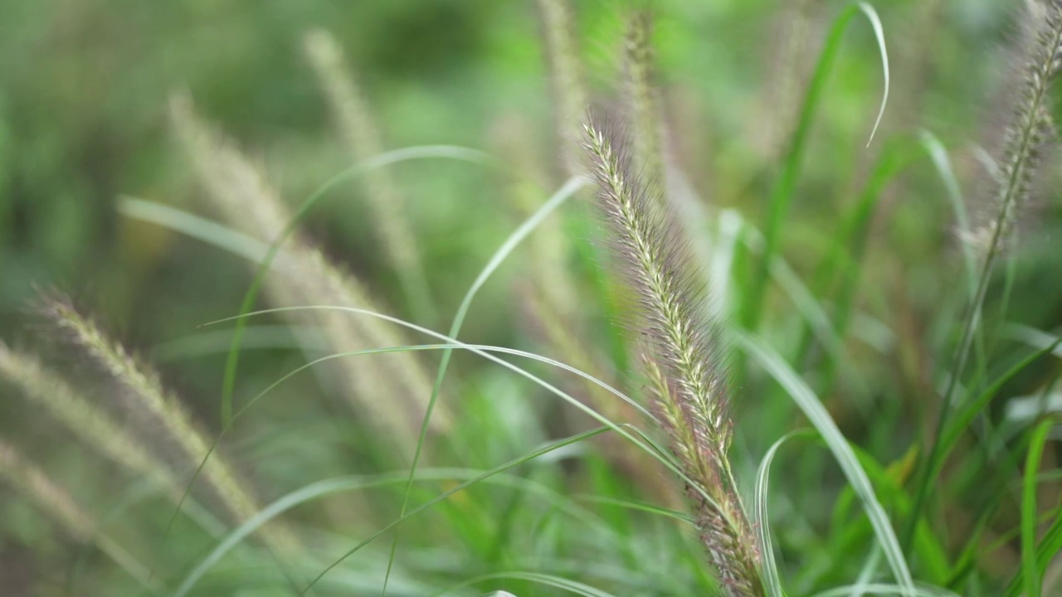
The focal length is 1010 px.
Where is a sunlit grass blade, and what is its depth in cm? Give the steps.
Pixel: (463, 313)
Opposite edges: (383, 590), (575, 177)
Span in pixels = sqrt((575 - 383)**2 + (590 - 177)**2) = 455 px
Real span ~ 15.0 cm
Depth = focal length * real span / span in pixels = 1010 * 15.0 / 455 = 33.3 cm
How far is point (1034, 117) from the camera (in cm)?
29.9
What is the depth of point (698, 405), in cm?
26.0
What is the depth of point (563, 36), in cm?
39.0
